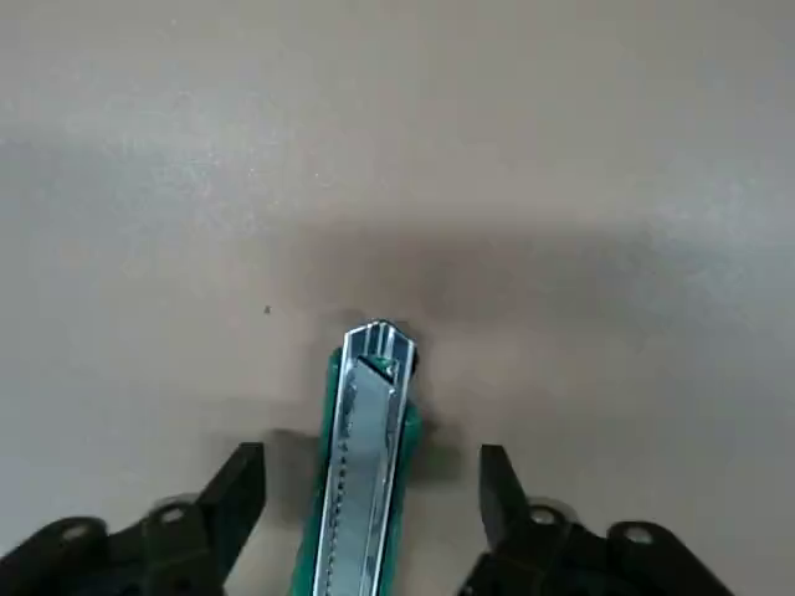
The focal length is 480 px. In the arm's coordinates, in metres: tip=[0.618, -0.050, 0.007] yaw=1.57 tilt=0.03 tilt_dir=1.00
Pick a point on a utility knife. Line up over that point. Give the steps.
Utility knife: pixel (363, 458)
Going straight down, the gripper lands at: (374, 461)
Error right in the picture ≈ -0.003 m
Error up in the picture ≈ 0.006 m
Picture right, in the arm's axes = (cos(yaw), sin(yaw)) = (cos(1.57), sin(1.57)) = (0.001, 1.000)
Picture up, in the arm's axes = (-sin(yaw), cos(yaw)) = (-1.000, 0.001)
Move = error right * picture right + error up * picture up = -0.003 * (0.001, 1.000) + 0.006 * (-1.000, 0.001) = (-0.006, -0.003) m
Target = tip + move = (0.618, -0.050) + (-0.006, -0.003) = (0.612, -0.053) m
Distance to move = sqrt((-0.006)^2 + (-0.003)^2) = 0.007 m
Lined up before the move (within 0.02 m)? 0.007 < 0.02, so yes
